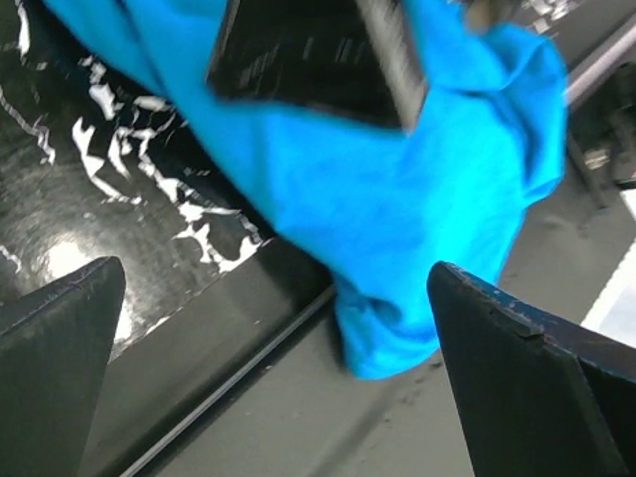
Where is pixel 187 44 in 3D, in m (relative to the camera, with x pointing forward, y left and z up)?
(0.185, 0.047, 0.069)

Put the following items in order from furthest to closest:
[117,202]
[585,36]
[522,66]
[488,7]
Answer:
[585,36], [522,66], [117,202], [488,7]

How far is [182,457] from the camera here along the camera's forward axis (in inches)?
8.06

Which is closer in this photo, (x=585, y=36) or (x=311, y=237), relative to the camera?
(x=311, y=237)

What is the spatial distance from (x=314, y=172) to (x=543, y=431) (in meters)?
0.139

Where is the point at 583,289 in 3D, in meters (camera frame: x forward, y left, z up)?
(0.352, -0.168, -0.032)

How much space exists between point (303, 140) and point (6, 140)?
11.1cm

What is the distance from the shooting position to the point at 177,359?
0.212m

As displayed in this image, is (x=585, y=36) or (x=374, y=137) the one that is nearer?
(x=374, y=137)

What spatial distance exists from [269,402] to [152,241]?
0.083 meters

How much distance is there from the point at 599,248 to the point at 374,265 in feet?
0.728

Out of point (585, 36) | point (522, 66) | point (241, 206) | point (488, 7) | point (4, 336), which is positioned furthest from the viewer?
point (585, 36)

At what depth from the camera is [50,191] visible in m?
0.193

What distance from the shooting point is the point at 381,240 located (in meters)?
0.221

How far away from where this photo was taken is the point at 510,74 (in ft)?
0.872

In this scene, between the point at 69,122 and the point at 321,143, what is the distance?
99mm

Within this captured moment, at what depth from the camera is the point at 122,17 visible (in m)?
0.187

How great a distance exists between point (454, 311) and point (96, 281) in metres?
0.088

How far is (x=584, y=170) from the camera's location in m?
0.367

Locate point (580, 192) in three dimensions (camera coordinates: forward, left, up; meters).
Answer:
(0.368, -0.176, 0.031)

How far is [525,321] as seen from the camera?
0.340 feet

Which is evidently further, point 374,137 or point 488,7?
point 374,137

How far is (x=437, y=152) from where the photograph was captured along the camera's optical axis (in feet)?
0.749
